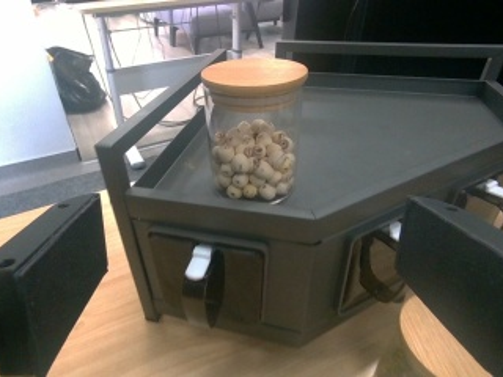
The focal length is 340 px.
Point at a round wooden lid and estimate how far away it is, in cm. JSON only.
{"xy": [241, 77], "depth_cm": 20.1}
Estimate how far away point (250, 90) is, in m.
0.188
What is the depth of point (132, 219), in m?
0.238
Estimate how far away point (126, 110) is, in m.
2.140
